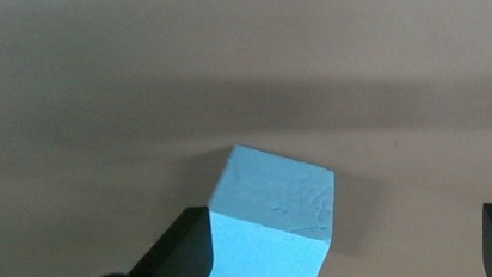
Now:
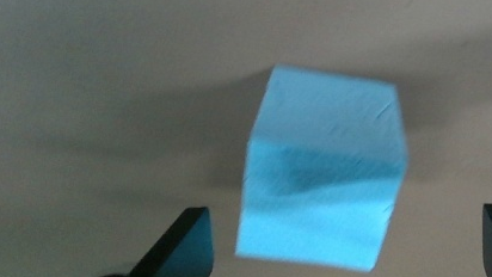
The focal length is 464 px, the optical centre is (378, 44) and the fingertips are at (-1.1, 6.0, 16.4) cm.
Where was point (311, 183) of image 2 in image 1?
[251, 252]
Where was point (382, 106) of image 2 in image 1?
[320, 190]
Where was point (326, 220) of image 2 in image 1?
out of view
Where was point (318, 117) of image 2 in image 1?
[265, 195]
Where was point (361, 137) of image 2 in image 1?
[298, 216]
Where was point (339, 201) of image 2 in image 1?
[272, 269]
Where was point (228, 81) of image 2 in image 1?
[193, 154]
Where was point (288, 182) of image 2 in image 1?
[232, 249]
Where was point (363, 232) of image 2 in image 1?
out of view
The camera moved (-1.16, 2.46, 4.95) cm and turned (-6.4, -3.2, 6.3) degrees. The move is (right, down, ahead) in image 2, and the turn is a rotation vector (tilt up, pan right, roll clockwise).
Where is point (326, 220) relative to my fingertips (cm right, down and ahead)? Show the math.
Match in image 1: out of view, so can't triangulate
Estimated depth ≈ 17.0 cm
Right of the camera = (x − centre x) × depth / focal length = (326 − 378) × 17.0 / 464 = -1.9 cm
Down from the camera = (y − centre y) × depth / focal length = (220 − 44) × 17.0 / 464 = 6.4 cm
Offset = (right, down, depth) − fingertips = (-1.9, 6.4, 17.0) − (-1.1, 6.0, 16.4) = (-0.8, 0.4, 0.6) cm
Between the fingers? maybe
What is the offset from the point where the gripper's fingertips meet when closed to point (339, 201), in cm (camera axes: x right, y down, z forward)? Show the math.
Match in image 1: (272, 269)
Lens distortion: small, but the parallax is too slight for a reliable depth
Estimated depth ≈ 16.7 cm
Right of the camera = (x − centre x) × depth / focal length = (339 − 378) × 16.7 / 464 = -1.4 cm
Down from the camera = (y − centre y) × depth / focal length = (201 − 44) × 16.7 / 464 = 5.7 cm
Offset = (right, down, depth) − fingertips = (-1.4, 5.7, 16.7) − (-1.1, 6.0, 16.4) = (-0.3, -0.3, 0.3) cm
Between the fingers? yes
